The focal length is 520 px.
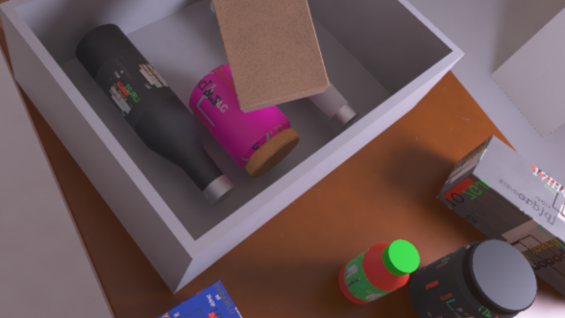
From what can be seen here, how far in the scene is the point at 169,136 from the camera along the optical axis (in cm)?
52.1

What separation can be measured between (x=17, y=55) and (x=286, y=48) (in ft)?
0.889

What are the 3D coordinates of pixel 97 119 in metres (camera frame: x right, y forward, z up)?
(-0.160, 0.433, 0.034)

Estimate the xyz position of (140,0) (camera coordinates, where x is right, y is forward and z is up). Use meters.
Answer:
(-0.167, 0.589, 0.187)

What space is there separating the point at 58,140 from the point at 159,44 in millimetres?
179

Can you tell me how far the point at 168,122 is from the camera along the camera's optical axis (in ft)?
1.706

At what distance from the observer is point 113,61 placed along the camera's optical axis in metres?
0.533

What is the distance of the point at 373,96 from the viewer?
69.8 cm

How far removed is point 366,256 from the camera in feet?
1.687

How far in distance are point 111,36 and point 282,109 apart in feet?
0.728

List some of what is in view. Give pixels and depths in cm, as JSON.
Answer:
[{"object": "bottle", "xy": [378, 271], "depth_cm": 50.0}, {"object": "box", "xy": [543, 223], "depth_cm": 59.3}]

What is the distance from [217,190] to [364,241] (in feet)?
0.607

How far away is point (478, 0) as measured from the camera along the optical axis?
210.5 cm

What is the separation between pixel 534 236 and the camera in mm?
608

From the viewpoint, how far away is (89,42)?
1.769 feet
